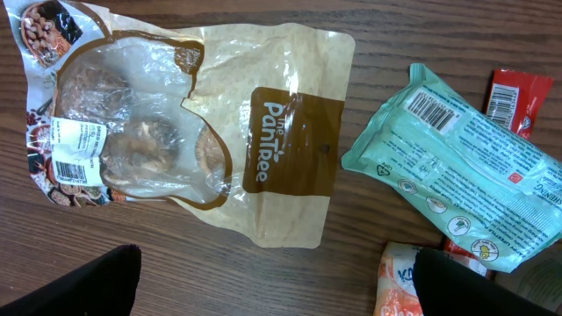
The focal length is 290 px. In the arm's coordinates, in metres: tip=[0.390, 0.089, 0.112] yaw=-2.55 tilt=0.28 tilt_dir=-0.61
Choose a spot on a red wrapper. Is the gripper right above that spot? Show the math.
Red wrapper: pixel (520, 88)
Where the gripper would land: (294, 182)
Offset right in the picture ≈ 0.141 m
Offset up in the picture ≈ 0.064 m
Picture right, in the arm's axes = (cos(yaw), sin(yaw)) = (cos(-2.55), sin(-2.55)) = (-0.830, -0.558)
Picture up, in the arm's axes = (-sin(yaw), cos(yaw)) = (0.558, -0.830)
Move = offset right * picture right + offset up * picture up = 0.141 * (-0.830, -0.558) + 0.064 * (0.558, -0.830) = (-0.081, -0.132) m
Goal = tip + move = (0.390, 0.089) + (-0.081, -0.132) = (0.309, -0.043) m
Distance to move = sqrt((-0.081)^2 + (-0.132)^2) = 0.155 m
Lined up (within 0.02 m)? 0.155 >= 0.02, so no
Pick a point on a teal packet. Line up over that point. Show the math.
Teal packet: pixel (472, 175)
Where the gripper would land: (294, 182)
Offset right in the picture ≈ 0.106 m
Offset up in the picture ≈ 0.012 m
Picture right, in the arm's axes = (cos(yaw), sin(yaw)) = (cos(-2.55), sin(-2.55)) = (-0.830, -0.558)
Picture up, in the arm's axes = (-sin(yaw), cos(yaw)) = (0.558, -0.830)
Move = offset right * picture right + offset up * picture up = 0.106 * (-0.830, -0.558) + 0.012 * (0.558, -0.830) = (-0.081, -0.069) m
Goal = tip + move = (0.390, 0.089) + (-0.081, -0.069) = (0.309, 0.020) m
Distance to move = sqrt((-0.081)^2 + (-0.069)^2) = 0.106 m
Already lined up (within 0.02 m)? 0.106 >= 0.02, so no
